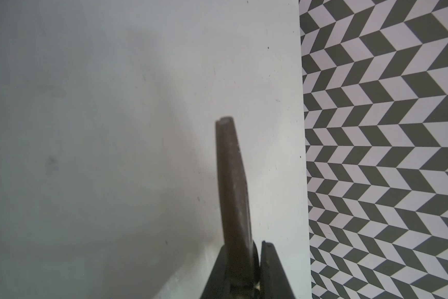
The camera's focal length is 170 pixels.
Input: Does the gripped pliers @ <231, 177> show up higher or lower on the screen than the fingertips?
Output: Higher
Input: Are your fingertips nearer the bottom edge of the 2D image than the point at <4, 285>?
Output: No
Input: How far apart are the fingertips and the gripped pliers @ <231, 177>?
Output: Around 0.052 metres
